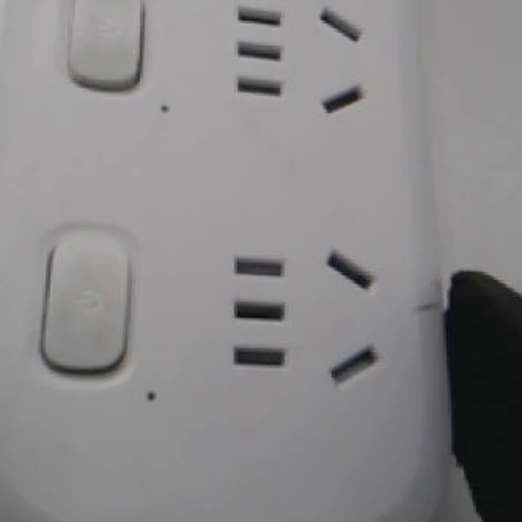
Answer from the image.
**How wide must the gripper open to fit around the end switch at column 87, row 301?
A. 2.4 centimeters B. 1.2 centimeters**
B

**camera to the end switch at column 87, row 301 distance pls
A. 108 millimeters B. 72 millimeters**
A

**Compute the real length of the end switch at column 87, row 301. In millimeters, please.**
20 millimeters

